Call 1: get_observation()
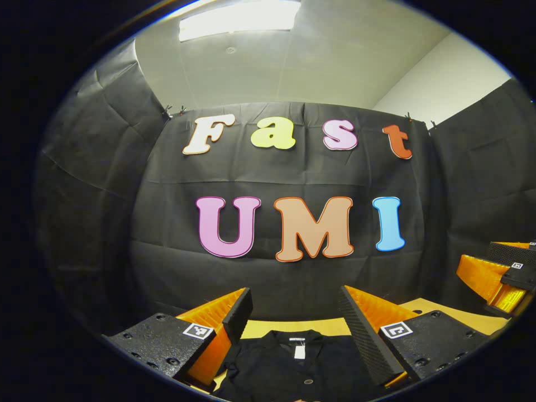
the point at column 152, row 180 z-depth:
0.83 m
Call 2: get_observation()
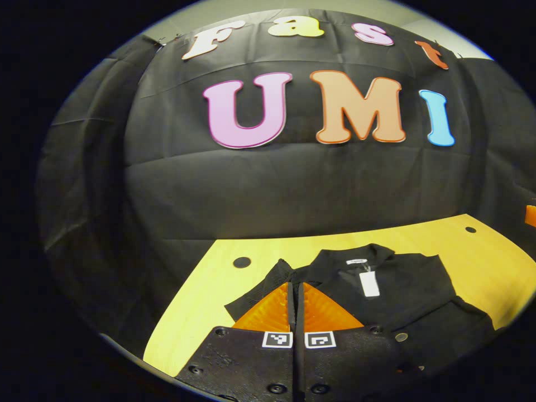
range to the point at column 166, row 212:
0.62 m
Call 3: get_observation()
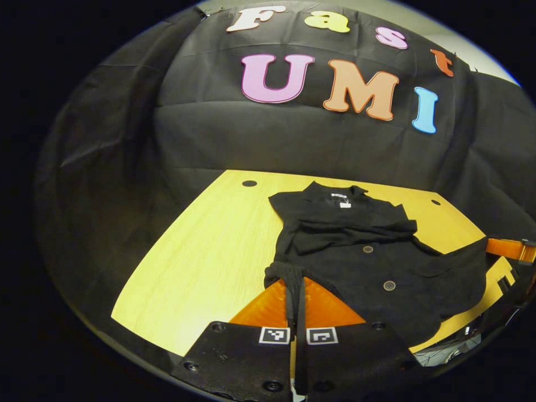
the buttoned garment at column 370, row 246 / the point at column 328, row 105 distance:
0.61 m
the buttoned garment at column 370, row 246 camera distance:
0.30 m
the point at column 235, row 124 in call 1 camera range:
0.90 m
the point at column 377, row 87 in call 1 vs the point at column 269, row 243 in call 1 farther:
the point at column 377, row 87 in call 1
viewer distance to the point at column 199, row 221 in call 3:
0.41 m
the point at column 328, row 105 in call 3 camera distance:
0.58 m
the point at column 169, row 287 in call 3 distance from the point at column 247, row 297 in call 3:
0.14 m
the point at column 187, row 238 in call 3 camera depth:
0.35 m
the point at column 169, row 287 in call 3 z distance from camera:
0.23 m
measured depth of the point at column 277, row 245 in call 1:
0.68 m
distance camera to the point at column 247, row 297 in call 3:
0.23 m
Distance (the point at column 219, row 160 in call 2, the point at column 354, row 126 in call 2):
0.44 m
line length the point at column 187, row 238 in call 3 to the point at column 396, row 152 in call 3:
0.87 m
